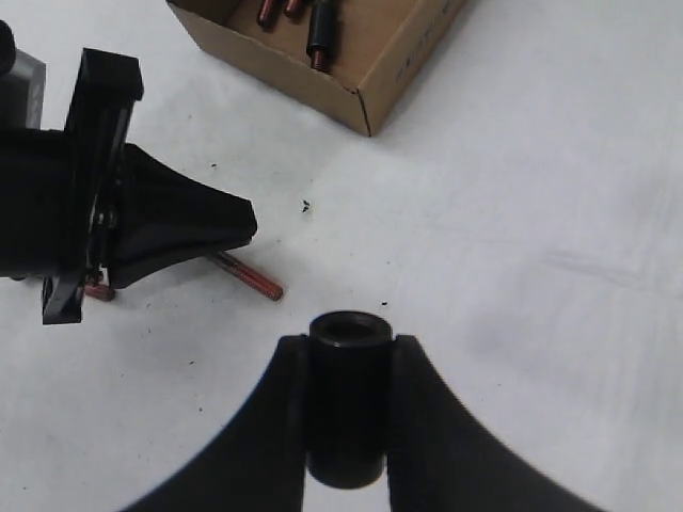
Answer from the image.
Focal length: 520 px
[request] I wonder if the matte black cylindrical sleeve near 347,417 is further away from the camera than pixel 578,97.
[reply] no
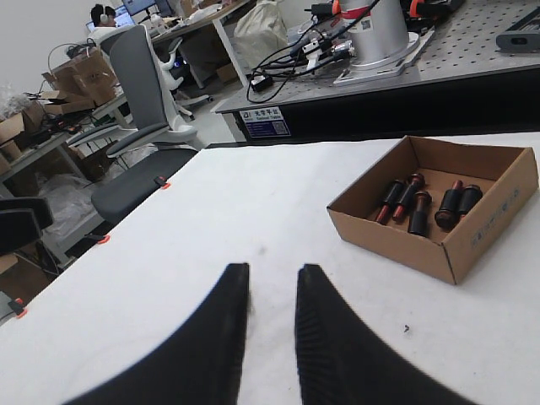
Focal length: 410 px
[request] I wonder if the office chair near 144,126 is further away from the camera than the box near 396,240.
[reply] yes
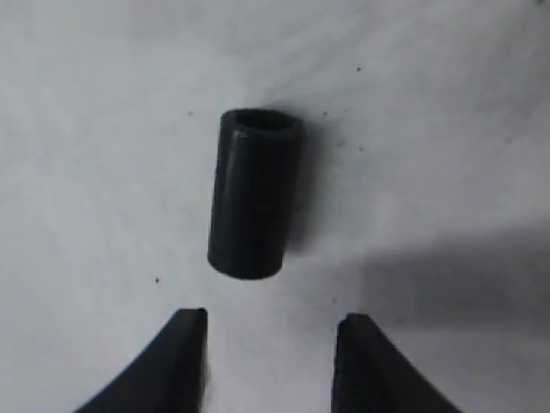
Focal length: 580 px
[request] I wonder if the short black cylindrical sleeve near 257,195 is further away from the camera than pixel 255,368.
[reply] no
